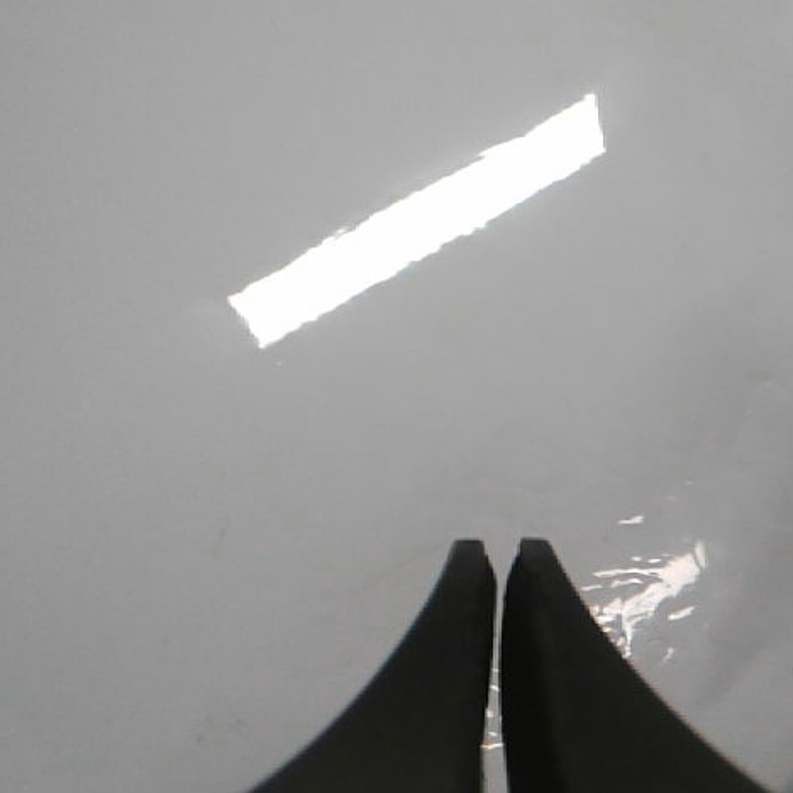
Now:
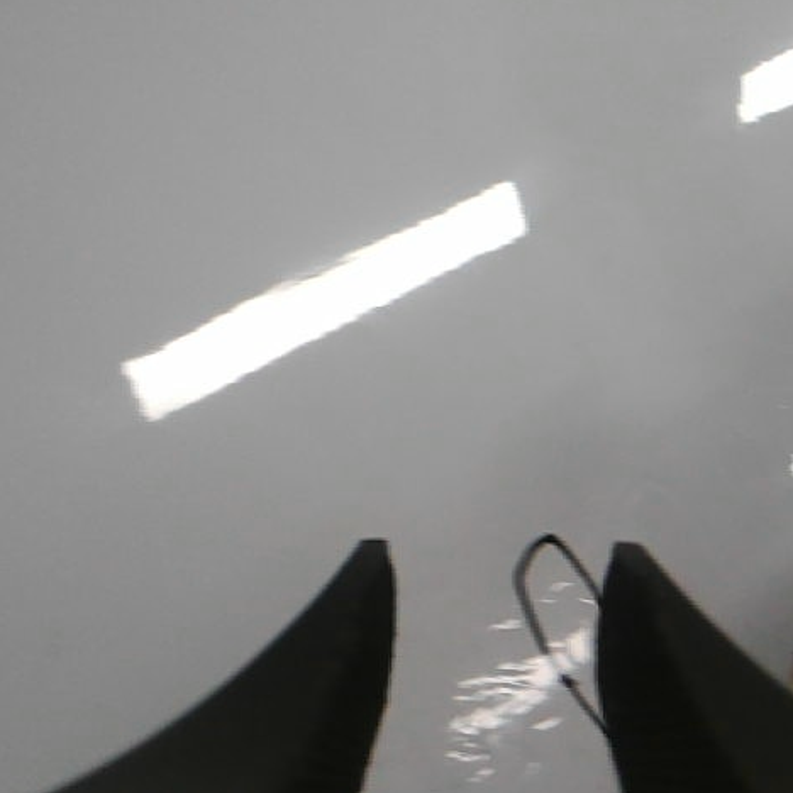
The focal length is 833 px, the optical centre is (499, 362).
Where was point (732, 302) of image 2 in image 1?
out of view
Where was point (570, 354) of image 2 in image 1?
[682, 260]
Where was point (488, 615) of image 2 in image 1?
[615, 514]
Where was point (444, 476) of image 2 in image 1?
[564, 384]
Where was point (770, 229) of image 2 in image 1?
out of view
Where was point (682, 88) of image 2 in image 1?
out of view
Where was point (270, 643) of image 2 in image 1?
on the gripper
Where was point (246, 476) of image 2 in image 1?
[377, 390]
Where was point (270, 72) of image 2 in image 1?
out of view
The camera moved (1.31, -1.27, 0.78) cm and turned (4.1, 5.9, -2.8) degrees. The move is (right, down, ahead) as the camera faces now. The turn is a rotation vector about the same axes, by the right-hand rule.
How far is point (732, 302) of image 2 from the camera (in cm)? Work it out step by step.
In image 1: out of view, so can't triangulate
Depth by eye ~ 42.8 cm
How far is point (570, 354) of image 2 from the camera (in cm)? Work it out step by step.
In image 1: (682, 260)
Lens distortion: small
Corrected for the turn = (682, 260) rotated by (-4.1, -5.9, 2.8) degrees = (596, 328)
Parallax in x = 596 - 570 = 26 px
Pixels from centre = 596 - 499 = 97 px
Depth = (focal length * move right - pixels from centre * move ahead) / parallax = (833 * 1.31 - 97 * 0.78) / 26 = (1091.23 - 75.66) / 26 = 1015.57 / 26 = 39.1 cm
